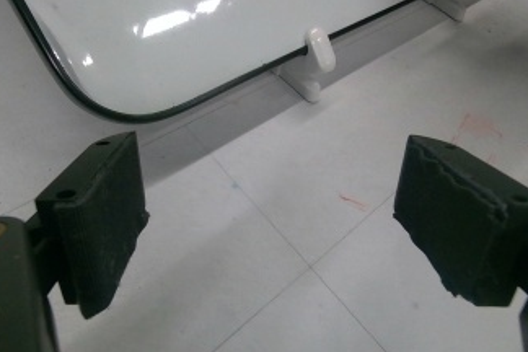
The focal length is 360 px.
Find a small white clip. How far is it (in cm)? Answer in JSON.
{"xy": [299, 70], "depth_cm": 19.4}
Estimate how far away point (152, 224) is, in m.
0.151
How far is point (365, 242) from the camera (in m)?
0.163
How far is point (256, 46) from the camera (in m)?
0.163
